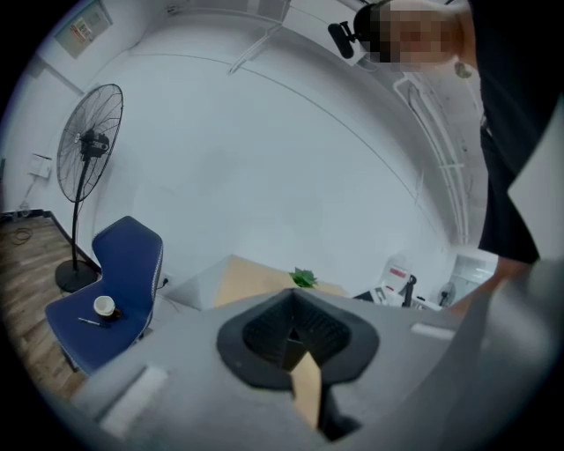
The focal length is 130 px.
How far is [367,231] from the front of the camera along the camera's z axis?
118.2cm

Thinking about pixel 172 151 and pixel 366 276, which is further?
pixel 366 276

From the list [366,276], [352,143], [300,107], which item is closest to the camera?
[300,107]

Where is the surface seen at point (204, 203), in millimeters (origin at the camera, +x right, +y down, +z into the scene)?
(-524, -127, 767)

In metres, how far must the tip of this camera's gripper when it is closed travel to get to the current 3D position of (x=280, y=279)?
0.745

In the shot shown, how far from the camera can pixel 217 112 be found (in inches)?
27.87

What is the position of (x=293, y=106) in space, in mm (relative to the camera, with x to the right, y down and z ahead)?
(55, -942, 857)

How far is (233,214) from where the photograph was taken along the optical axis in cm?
82.6

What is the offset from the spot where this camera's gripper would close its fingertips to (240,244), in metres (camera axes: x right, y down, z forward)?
(-0.322, 0.086, 0.749)

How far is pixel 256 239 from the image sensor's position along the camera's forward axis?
2.911 feet

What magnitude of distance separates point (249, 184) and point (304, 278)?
2.160ft

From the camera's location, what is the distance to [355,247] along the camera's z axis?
1155 mm

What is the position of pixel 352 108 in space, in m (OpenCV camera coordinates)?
(0.677, -1.183, 1.025)

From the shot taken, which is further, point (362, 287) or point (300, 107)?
point (362, 287)

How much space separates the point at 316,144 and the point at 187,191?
39.03 inches

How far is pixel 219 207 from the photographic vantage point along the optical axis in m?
0.798

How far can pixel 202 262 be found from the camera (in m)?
0.793

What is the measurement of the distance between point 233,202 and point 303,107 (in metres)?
0.952

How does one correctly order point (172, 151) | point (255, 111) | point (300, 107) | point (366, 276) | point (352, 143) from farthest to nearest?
point (366, 276)
point (352, 143)
point (300, 107)
point (255, 111)
point (172, 151)

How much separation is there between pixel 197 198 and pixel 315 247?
36.06 inches

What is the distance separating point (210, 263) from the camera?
31.89 inches

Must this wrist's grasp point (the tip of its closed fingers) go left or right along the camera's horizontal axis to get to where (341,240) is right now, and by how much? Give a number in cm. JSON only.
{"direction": "right", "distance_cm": 46.3}

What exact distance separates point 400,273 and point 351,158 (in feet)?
4.443

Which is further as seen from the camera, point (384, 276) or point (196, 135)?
point (384, 276)

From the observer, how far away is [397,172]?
127.5cm

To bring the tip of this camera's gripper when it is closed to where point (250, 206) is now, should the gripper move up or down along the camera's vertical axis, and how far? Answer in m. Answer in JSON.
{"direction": "up", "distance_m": 0.167}

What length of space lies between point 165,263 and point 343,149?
165.2 centimetres
